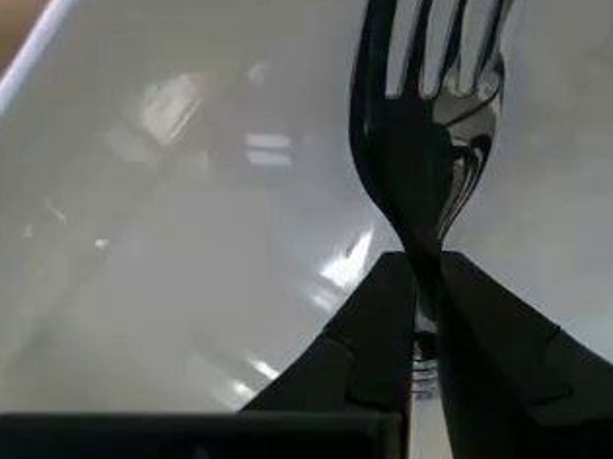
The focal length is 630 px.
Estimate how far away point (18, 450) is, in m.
0.034
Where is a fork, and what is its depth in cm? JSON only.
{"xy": [419, 133], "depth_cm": 10.7}
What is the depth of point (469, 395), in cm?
7.6
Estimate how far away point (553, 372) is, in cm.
6.5
